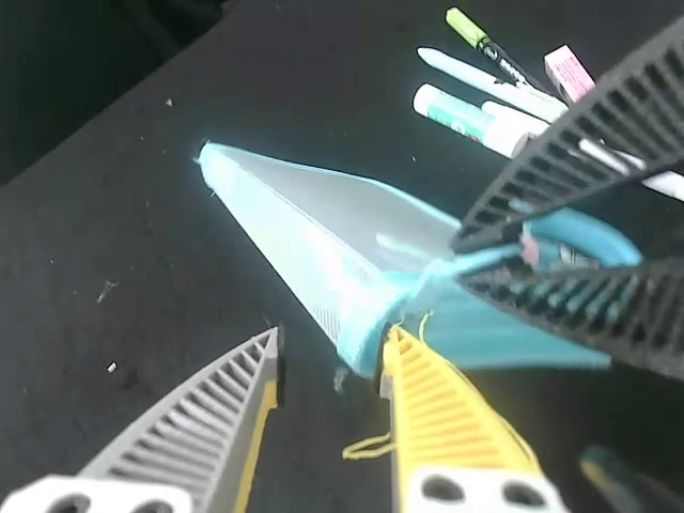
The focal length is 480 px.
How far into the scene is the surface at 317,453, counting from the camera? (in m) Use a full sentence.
From where the picture was taken, the surface at 317,453 is about 0.303 m away.

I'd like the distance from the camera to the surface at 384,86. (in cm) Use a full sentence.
Along the camera's viewing axis, the surface at 384,86 is 39.1 cm out.

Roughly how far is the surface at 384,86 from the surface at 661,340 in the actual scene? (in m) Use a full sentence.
The surface at 661,340 lies at a distance from the surface at 384,86 of about 0.330 m.

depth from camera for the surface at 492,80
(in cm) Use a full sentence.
Relative to the camera, the surface at 492,80 sits at a depth of 33.4 cm.

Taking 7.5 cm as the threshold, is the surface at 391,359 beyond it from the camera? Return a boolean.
true

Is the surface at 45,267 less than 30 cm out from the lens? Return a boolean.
false

